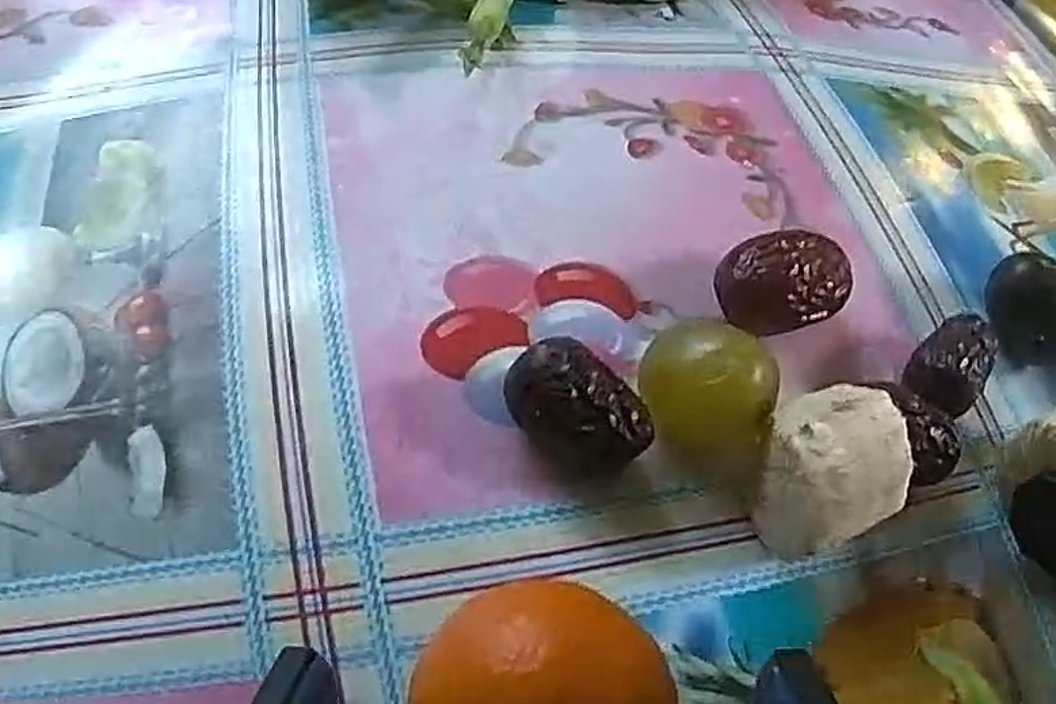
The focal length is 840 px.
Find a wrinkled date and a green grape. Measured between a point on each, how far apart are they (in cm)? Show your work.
Wrinkled date: at (776, 284), depth ≈ 15.3 cm
Green grape: at (708, 381), depth ≈ 13.4 cm
Offset in the image plane ≈ 2.7 cm
Depth offset = 15.3 - 13.4 = 1.9 cm
Straight-line distance = sqrt(offset in the image plane^2 + depth offset^2) = sqrt(2.7^2 + 1.9^2) = 3.3 cm
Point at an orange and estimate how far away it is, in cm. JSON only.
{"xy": [542, 693], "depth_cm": 9.4}
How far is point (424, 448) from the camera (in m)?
0.14
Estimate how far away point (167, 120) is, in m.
0.17
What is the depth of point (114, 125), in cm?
16.6
